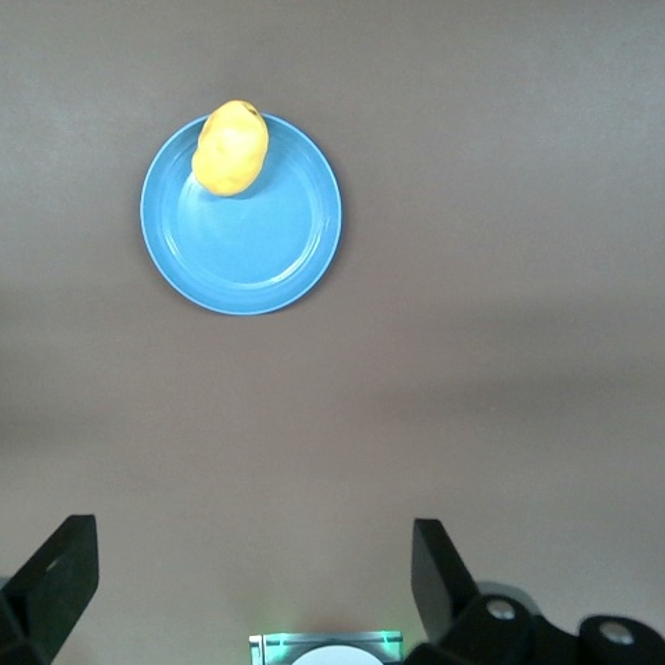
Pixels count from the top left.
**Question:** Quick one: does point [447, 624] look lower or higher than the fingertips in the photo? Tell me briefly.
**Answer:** Point [447, 624] is lower in the photo.

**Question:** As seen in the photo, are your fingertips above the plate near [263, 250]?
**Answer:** No.

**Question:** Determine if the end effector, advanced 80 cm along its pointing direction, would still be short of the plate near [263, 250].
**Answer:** No.

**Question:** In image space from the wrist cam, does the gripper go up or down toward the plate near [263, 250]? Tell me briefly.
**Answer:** Nudge it up.

